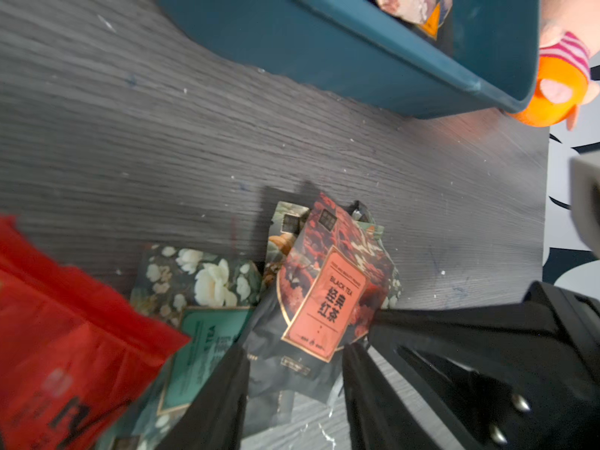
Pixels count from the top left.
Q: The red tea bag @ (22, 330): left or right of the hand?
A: left
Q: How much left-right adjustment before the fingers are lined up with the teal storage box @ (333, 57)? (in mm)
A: right 17 mm
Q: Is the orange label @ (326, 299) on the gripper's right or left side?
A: right
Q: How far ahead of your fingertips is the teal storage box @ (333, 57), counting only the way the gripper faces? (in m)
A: 0.052 m
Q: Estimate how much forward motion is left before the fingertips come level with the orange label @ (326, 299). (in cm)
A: 3.3 cm
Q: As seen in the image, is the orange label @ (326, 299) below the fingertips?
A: no
